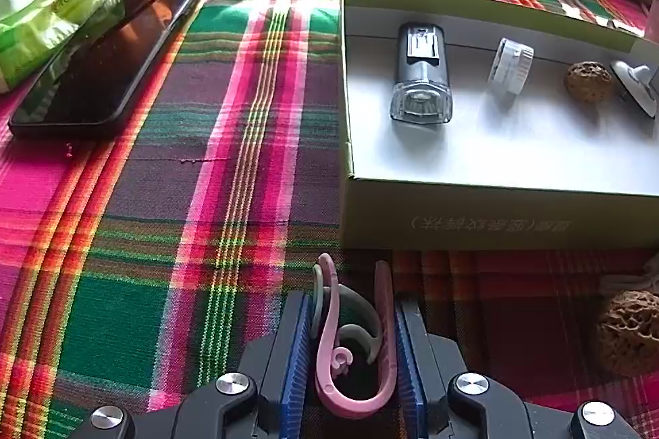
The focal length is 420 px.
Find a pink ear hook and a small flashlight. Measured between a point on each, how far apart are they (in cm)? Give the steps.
Pink ear hook: pixel (351, 405), depth ≈ 10.0 cm
Small flashlight: pixel (420, 74), depth ≈ 17.4 cm
Offset in the image plane ≈ 11.3 cm
Depth offset = 17.4 − 10.0 = 7.4 cm
Distance = √(offset in the image plane² + depth offset²) = √(11.3² + 7.4²) = 13.5 cm
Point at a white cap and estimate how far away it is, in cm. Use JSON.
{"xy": [511, 64], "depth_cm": 19.2}
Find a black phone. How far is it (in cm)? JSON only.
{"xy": [108, 57], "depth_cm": 19.3}
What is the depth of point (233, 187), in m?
0.157
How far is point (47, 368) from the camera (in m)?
0.103
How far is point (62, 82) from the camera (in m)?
0.179
